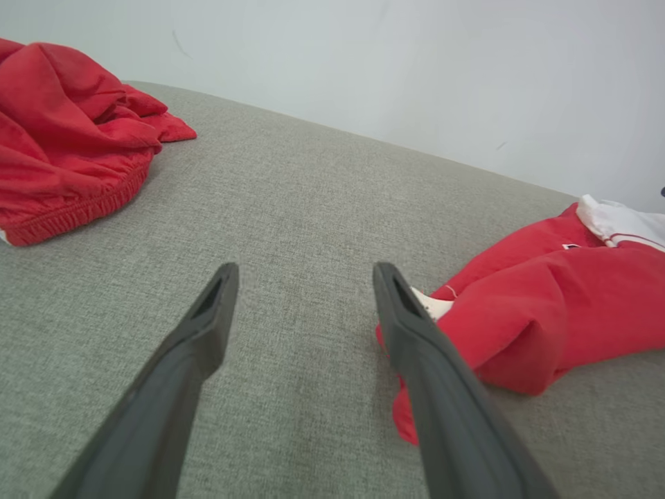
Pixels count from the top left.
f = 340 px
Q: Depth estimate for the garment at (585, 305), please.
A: Roughly 21 centimeters.
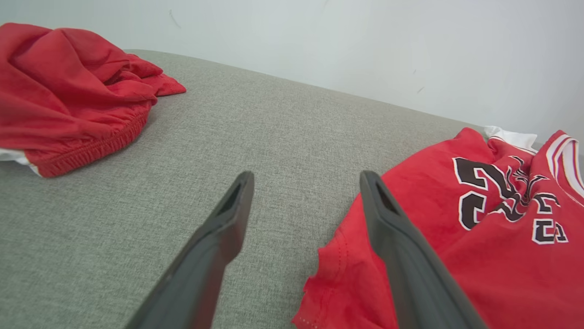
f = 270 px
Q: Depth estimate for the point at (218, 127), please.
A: Roughly 26 centimeters.
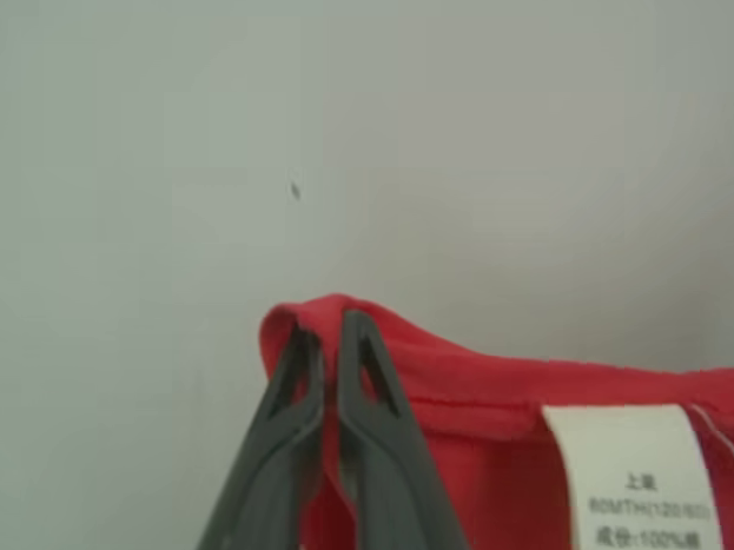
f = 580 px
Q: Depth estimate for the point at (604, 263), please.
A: Roughly 37 centimeters.
